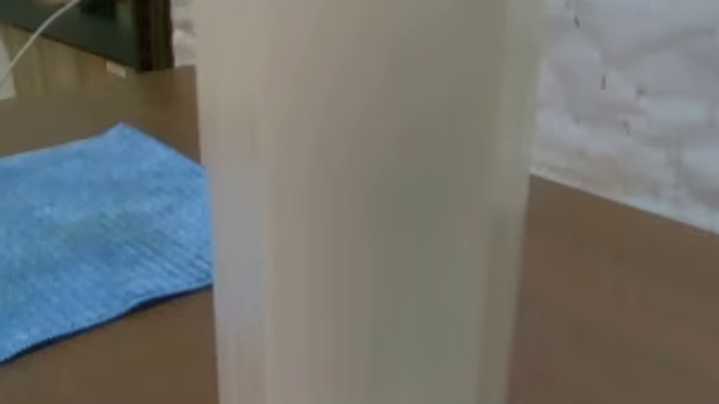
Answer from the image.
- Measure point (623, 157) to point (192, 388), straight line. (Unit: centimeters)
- Approximately 34.0cm.
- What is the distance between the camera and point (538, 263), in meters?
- Around 0.464m.
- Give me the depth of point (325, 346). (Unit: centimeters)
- Roughly 5.8cm.
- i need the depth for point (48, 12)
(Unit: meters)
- It's roughly 1.285m from the lens.
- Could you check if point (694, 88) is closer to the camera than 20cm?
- no
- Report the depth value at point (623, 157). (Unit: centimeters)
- It's about 54.1cm away.
